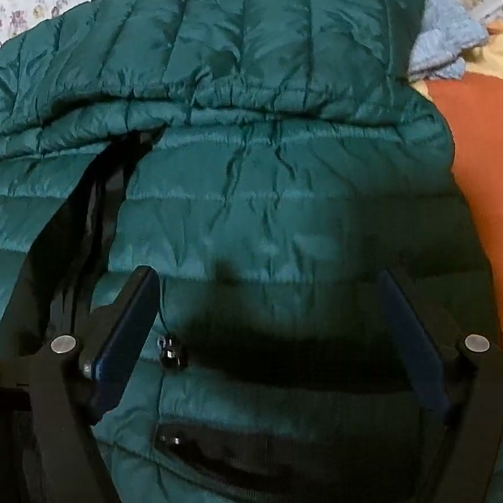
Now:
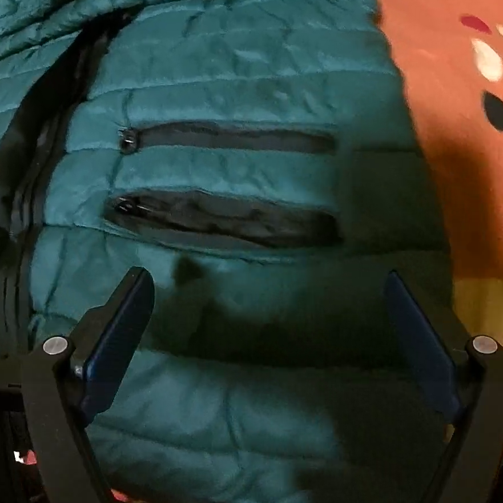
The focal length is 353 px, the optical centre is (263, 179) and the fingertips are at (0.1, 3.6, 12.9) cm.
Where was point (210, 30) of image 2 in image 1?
[258, 188]
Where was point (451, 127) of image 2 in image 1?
out of view
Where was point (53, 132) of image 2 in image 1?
[69, 311]
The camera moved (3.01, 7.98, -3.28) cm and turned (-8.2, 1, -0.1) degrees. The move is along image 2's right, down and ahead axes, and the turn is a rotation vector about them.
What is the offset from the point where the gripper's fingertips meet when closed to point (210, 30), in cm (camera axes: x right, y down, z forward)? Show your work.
Same point in image 1: (258, 188)
Lens distortion: too large to triangulate
Estimated depth ≈ 22.4 cm
Right of the camera ≈ -3.6 cm
Down from the camera ≈ -10.2 cm
From the fingertips = (right, down, depth) - fingertips = (-3.6, -10.2, 22.4) - (0.1, 3.6, 12.9) = (-3.7, -13.8, 9.5) cm
Between the fingers? no
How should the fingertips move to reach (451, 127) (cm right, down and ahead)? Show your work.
Same point in image 1: out of view, so can't triangulate
Estimated depth ≈ 17.6 cm
Right of the camera ≈ 10.6 cm
Down from the camera ≈ -3.0 cm
From the fingertips = (right, down, depth) - fingertips = (10.6, -3.0, 17.6) - (0.1, 3.6, 12.9) = (10.5, -6.6, 4.7) cm
Between the fingers? no
